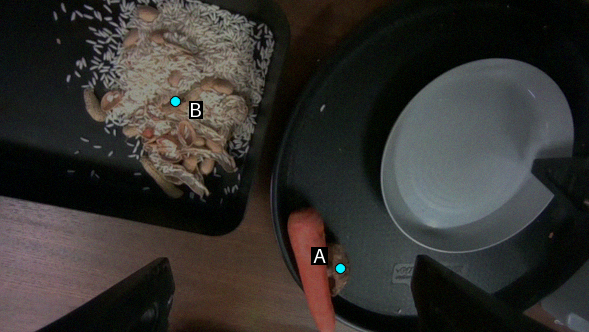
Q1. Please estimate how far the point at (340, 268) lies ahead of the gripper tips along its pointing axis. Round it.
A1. about 14 cm

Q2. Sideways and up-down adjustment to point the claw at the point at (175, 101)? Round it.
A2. left by 9 cm, up by 1 cm

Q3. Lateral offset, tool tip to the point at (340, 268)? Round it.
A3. right by 4 cm

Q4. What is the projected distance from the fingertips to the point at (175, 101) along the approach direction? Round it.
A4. about 16 cm

